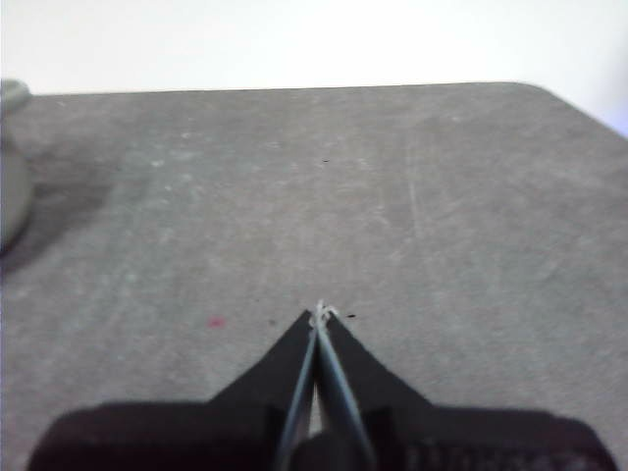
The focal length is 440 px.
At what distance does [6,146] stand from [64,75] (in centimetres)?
41.5

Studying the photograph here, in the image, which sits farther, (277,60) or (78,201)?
(277,60)

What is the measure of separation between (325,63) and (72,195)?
42.4 centimetres

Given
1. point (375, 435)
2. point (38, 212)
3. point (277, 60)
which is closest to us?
point (375, 435)

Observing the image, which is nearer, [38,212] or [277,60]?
[38,212]

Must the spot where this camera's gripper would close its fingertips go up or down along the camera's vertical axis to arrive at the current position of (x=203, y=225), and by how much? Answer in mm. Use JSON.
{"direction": "up", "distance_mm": 34}

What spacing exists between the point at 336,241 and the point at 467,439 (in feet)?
1.01

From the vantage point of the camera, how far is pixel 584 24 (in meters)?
0.68

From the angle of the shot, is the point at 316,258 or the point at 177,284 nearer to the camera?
the point at 177,284

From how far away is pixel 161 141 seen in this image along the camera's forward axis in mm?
533

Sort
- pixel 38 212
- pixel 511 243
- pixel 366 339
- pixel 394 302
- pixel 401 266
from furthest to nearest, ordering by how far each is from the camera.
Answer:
pixel 38 212, pixel 511 243, pixel 401 266, pixel 394 302, pixel 366 339

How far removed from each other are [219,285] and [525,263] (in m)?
0.23

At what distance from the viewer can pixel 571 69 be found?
715 millimetres

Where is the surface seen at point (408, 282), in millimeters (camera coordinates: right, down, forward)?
(62, 35, 318)

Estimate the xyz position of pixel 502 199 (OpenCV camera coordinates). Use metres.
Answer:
(0.168, -0.032, 0.412)

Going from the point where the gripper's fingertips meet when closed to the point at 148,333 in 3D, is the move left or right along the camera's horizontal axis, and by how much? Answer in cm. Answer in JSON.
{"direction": "left", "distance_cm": 10.9}

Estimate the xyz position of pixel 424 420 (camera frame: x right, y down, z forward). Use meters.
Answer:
(0.013, 0.024, 0.056)

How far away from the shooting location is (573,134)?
540 mm

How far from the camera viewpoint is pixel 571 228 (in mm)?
373

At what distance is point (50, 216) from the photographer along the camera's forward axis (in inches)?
15.55

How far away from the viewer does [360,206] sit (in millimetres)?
406

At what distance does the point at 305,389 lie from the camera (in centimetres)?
9.8

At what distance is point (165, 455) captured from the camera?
5.3cm

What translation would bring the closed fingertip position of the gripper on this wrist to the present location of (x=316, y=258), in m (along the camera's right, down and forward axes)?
(-0.004, -0.007, 0.208)

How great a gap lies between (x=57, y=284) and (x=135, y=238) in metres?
0.07

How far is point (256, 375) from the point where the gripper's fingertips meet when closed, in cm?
4.7

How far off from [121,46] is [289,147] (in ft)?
1.11
